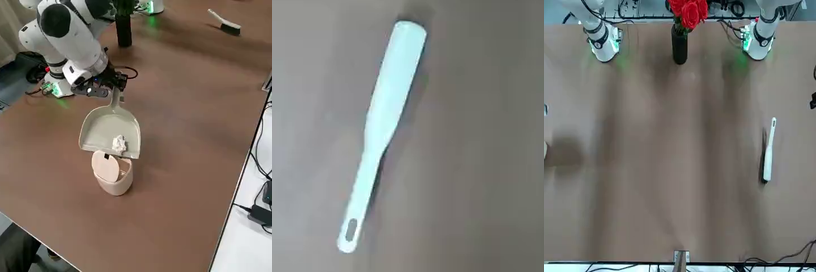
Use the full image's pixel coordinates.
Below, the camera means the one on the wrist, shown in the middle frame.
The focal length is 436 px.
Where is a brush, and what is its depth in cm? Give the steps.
Position in the image: (385, 104)
Edge pixels: (342, 251), (414, 20)
Apparent size = √((414 - 342)² + (251 - 20)²) = 242 px
True size ≈ 27.7 cm
Depth = focal length × true size / apparent size = 436 × 27.7 / 242 = 49.9 cm
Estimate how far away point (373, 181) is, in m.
0.535
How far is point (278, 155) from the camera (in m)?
0.576
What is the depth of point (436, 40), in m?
0.535
